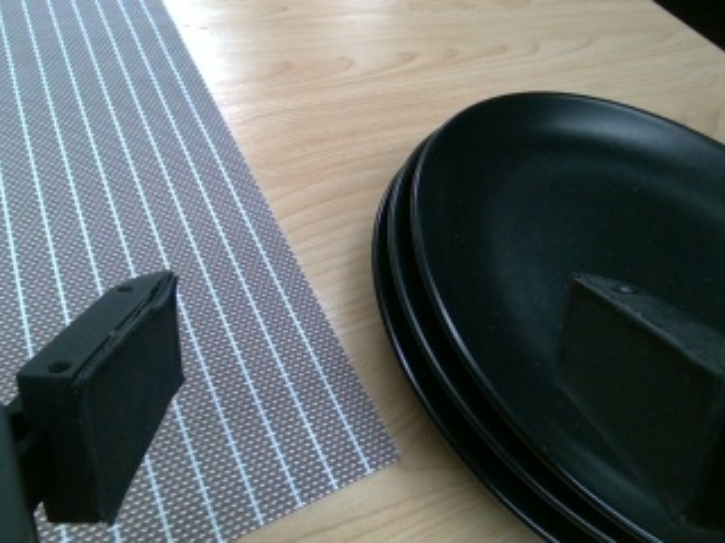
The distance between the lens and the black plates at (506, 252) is 20 cm.
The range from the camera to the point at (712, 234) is 24 cm.
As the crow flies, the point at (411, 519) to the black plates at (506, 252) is 11 cm.
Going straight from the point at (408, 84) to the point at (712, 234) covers 18 cm.
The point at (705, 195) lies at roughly 25 cm from the camera.
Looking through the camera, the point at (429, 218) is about 18 cm away.
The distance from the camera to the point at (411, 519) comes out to 16 cm.
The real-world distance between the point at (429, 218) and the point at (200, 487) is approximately 12 cm.
